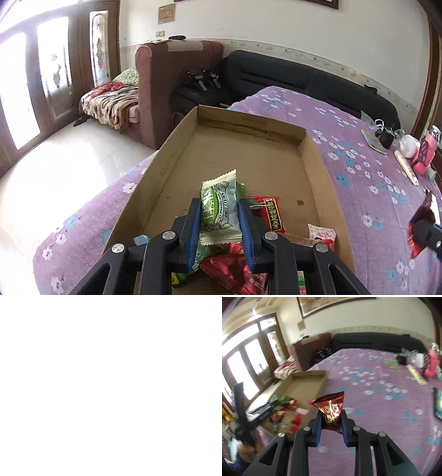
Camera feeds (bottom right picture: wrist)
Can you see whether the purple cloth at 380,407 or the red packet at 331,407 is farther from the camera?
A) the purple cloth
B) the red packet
A)
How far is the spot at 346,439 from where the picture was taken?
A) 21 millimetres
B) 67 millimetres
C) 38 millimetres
B)
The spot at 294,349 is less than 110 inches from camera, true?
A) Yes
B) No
A)
